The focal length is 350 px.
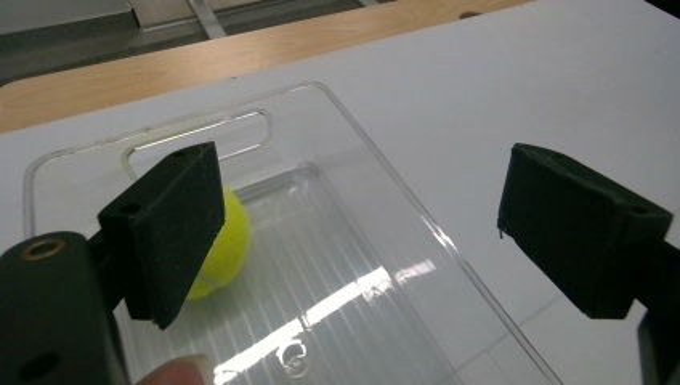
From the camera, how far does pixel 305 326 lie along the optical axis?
0.19 m

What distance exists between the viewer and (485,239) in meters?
0.24

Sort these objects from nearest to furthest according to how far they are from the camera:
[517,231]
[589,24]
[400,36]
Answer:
[517,231] → [400,36] → [589,24]

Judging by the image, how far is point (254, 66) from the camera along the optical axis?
1.233 ft

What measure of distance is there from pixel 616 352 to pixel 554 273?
0.621ft

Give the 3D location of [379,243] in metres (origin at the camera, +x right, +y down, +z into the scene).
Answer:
(0.027, 0.034, 0.231)

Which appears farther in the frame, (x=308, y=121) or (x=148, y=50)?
(x=148, y=50)

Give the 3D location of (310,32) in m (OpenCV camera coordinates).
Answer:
(-0.034, -0.195, 0.423)

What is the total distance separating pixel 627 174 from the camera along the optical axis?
0.30 metres

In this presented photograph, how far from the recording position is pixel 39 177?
0.540 ft

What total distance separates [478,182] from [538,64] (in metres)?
0.21

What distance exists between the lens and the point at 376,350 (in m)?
0.19

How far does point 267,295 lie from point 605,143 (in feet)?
1.08

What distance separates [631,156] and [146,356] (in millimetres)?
407

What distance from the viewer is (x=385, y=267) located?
221mm

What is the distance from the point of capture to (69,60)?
1312mm

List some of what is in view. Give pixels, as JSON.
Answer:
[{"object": "ball", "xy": [218, 249]}]

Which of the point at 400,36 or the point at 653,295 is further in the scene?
the point at 400,36
